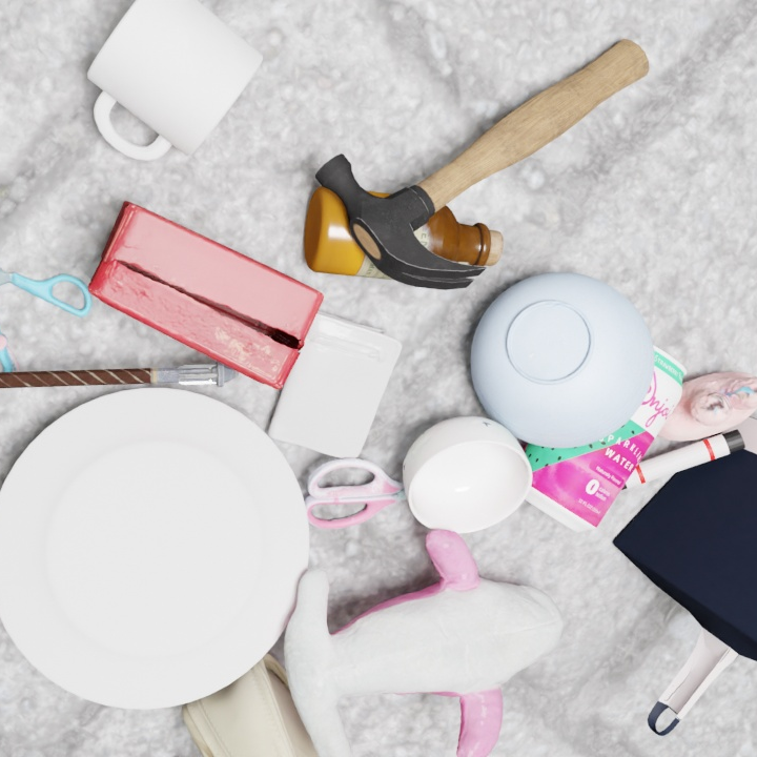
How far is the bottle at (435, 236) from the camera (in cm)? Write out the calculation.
Edge pixels: (304, 227), (499, 259)
Actual size ≈ 15.8 cm
Size in the image = √((499 - 304)² + (259 - 227)²) = 198 px
Focal length ≈ 960 px
Distance = focal length · actual size / size in the image = 960 · 15.8 / 198 = 76.6 cm
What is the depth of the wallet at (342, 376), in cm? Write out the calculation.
Edge pixels: (358, 323), (309, 449)
Actual size ≈ 11.2 cm
Size in the image = √((358 - 309)² + (449 - 323)²) = 135 px
Distance = focal length · actual size / size in the image = 960 · 11.2 / 135 = 79.6 cm
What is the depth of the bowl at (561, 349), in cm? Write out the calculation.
Edge pixels: (469, 360), (653, 360)
Actual size ≈ 14.8 cm
Size in the image = 653 - 469 = 184 px
Distance = focal length · actual size / size in the image = 960 · 14.8 / 184 = 77.2 cm
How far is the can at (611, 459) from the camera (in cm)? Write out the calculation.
Edge pixels: (658, 348), (544, 512)
Actual size ≈ 17.4 cm
Size in the image = √((658 - 544)² + (512 - 348)²) = 200 px
Distance = focal length · actual size / size in the image = 960 · 17.4 / 200 = 83.5 cm
